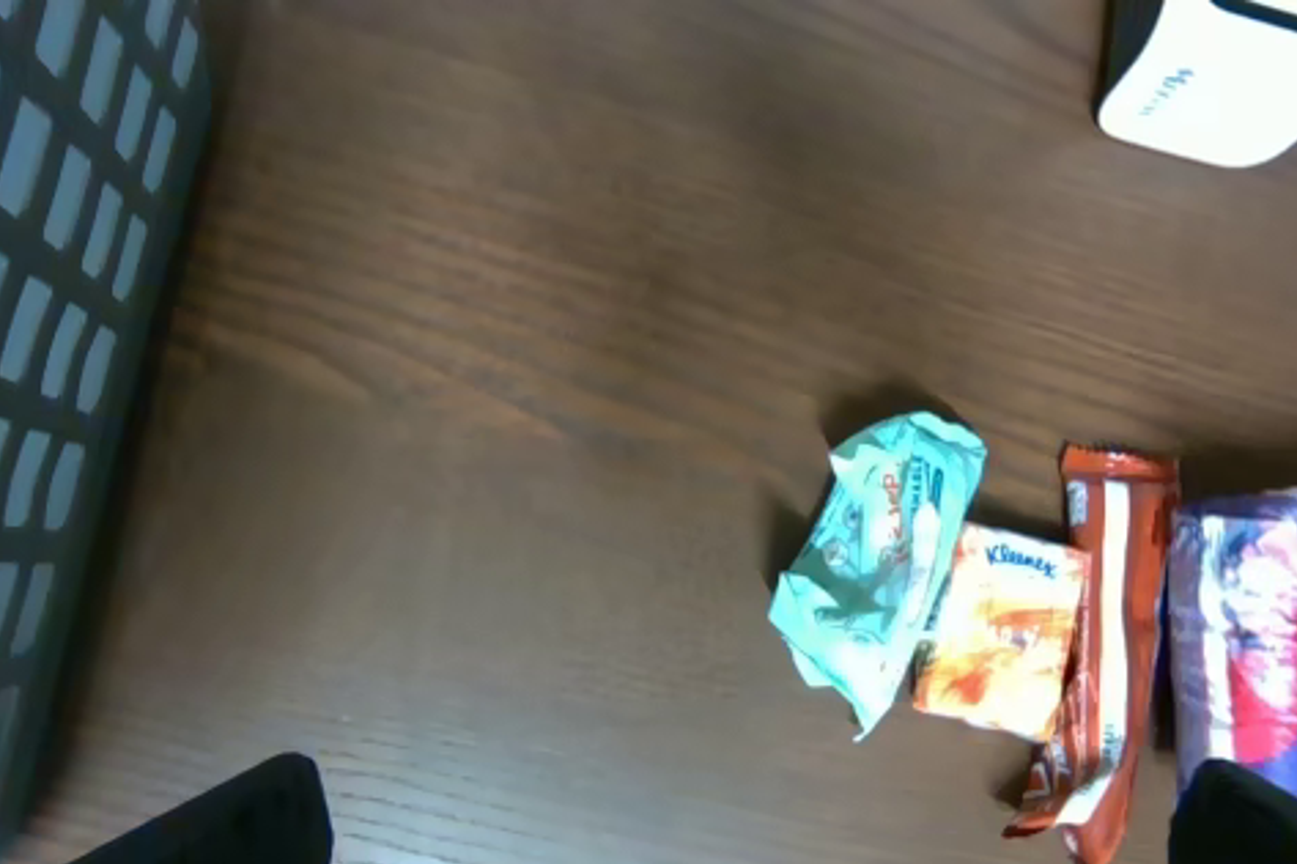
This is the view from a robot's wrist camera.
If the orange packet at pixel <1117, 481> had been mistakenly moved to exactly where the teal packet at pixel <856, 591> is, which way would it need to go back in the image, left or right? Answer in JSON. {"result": "right"}
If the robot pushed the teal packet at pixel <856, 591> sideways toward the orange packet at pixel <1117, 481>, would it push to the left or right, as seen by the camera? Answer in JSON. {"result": "right"}
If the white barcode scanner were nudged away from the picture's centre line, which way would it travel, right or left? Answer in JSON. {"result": "right"}
